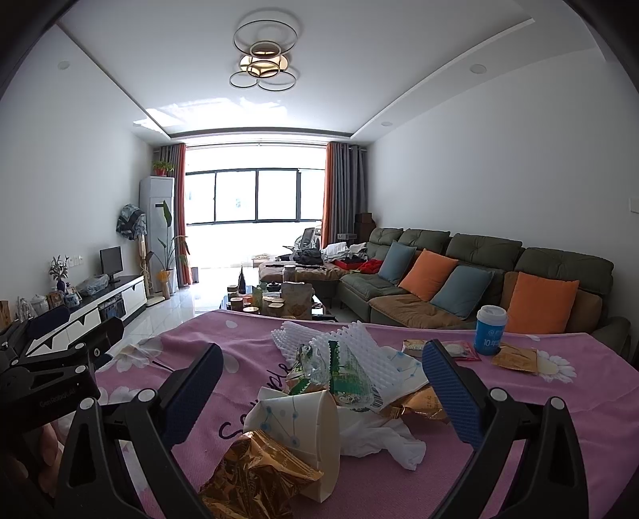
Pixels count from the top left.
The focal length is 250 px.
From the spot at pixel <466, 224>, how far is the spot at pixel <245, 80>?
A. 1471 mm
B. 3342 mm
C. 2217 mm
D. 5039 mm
C. 2217 mm
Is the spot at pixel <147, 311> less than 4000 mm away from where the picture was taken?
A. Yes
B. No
A. Yes
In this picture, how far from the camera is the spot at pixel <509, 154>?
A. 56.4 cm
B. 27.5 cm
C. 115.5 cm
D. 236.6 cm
C. 115.5 cm
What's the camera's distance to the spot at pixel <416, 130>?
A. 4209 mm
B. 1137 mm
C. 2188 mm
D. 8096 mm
C. 2188 mm
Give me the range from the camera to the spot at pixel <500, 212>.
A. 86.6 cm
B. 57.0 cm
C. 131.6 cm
C. 131.6 cm
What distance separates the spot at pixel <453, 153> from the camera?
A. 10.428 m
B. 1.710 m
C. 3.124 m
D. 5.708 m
B. 1.710 m
